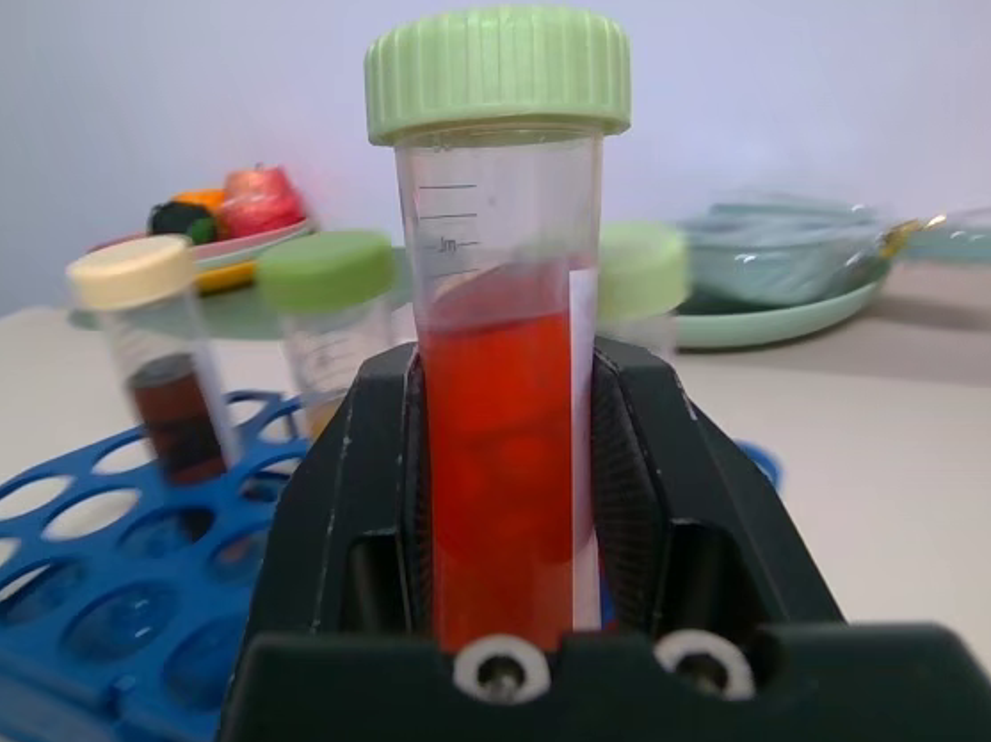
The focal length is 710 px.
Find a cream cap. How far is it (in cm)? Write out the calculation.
Location: (130, 274)
Edges: (74, 288), (193, 258)
Size in the image = √((193 - 74)² + (288 - 258)²) = 123 px
Actual size ≈ 3.3 cm
Depth = focal length × actual size / size in the image = 710 × 3.3 / 123 = 19.0 cm
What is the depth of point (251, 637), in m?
0.07
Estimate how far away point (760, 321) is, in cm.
38.4
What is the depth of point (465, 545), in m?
0.10
